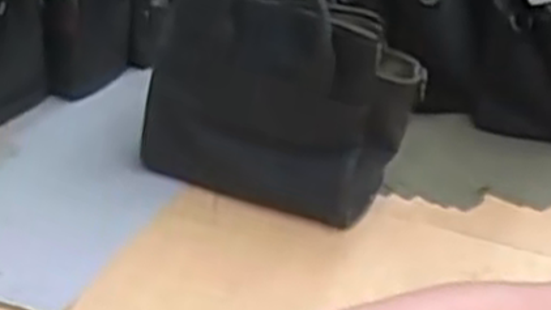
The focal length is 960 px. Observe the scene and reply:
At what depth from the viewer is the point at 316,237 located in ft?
3.053

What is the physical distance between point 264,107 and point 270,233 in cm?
12.1

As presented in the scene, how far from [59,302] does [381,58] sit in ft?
1.196

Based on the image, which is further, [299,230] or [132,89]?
[132,89]

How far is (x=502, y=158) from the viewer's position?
118.6 centimetres

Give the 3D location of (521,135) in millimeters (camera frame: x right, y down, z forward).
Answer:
(284, -23, 1131)

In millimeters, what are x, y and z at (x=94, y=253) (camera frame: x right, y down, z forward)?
(-167, 91, 884)

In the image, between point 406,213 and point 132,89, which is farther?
point 132,89

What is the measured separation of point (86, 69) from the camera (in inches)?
44.72

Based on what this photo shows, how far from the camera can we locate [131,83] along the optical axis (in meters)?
1.142

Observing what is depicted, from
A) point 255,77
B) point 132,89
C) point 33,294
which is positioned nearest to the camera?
point 33,294

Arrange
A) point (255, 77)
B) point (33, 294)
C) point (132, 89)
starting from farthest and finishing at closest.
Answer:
point (132, 89), point (255, 77), point (33, 294)

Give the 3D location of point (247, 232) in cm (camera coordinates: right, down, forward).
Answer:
(-2.7, 7.4, 92.3)

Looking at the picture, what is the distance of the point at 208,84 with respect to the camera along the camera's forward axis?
3.084ft

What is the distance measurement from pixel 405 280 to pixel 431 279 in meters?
0.026

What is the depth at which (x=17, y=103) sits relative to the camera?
3.648ft

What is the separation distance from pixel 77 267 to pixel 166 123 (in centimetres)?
18.3

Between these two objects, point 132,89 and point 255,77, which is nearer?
point 255,77

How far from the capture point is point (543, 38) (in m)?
1.030

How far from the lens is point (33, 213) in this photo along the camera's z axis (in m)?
0.923

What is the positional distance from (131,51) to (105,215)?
12.84 inches

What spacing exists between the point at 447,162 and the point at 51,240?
1.681 feet

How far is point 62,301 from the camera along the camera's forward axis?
81.9 centimetres
